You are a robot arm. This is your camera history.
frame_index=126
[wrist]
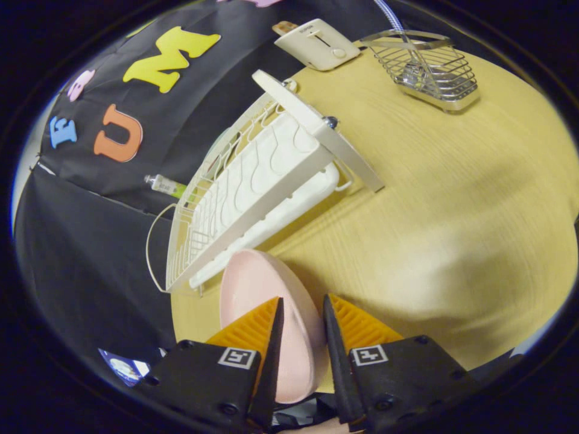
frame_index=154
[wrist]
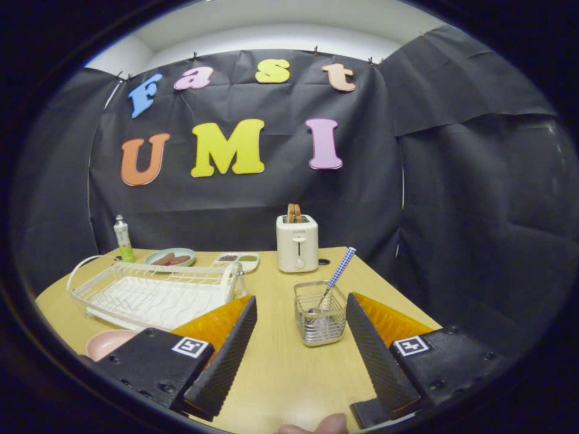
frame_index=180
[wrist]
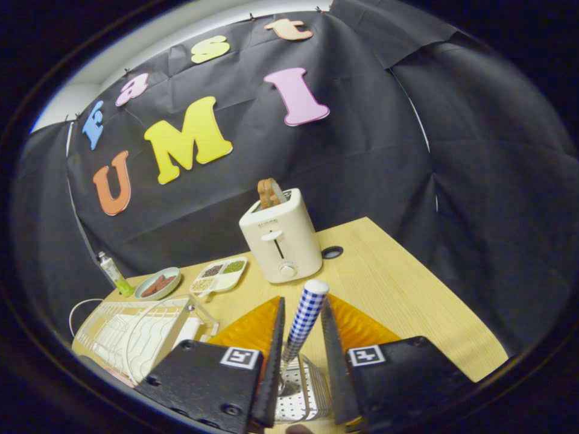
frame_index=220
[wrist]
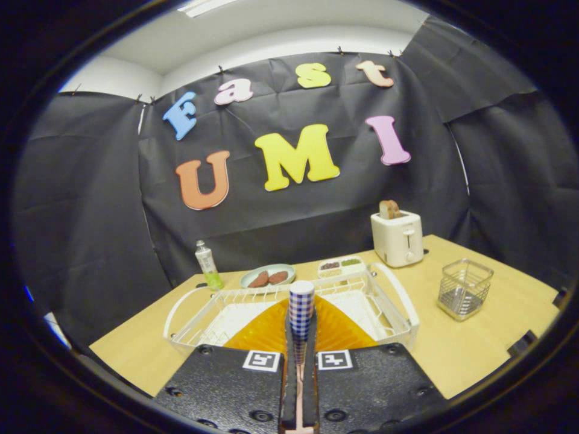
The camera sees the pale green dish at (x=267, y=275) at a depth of 67.5 centimeters.
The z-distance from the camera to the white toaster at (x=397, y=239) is 49.8 centimeters.
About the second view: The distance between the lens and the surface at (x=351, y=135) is 85.8 centimeters.
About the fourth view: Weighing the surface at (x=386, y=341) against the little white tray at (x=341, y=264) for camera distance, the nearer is the surface at (x=386, y=341).
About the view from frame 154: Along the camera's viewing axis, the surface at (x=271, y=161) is 85.0 centimeters out.
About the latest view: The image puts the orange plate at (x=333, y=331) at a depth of 8.6 centimeters.
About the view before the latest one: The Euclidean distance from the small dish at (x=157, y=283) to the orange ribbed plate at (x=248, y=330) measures 63.0 centimeters.
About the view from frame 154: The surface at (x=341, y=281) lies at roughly 47.6 centimeters from the camera.
